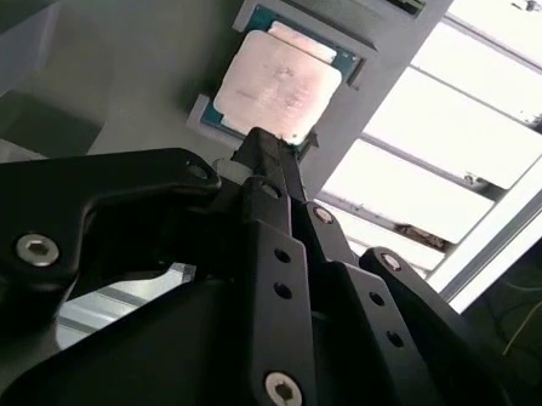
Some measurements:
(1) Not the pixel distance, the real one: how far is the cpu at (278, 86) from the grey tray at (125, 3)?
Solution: 0.071m
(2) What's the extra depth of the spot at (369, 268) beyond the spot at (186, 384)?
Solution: 0.053m
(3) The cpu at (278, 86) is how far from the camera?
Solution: 0.194m
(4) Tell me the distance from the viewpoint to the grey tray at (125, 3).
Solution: 0.187m
